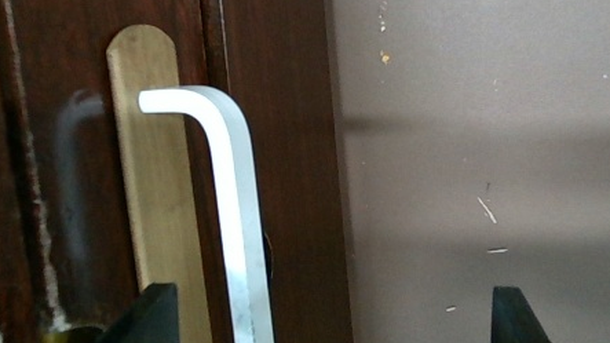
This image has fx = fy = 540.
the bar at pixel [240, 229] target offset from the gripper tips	3 centimetres left, 2 centimetres up, 0 centimetres back
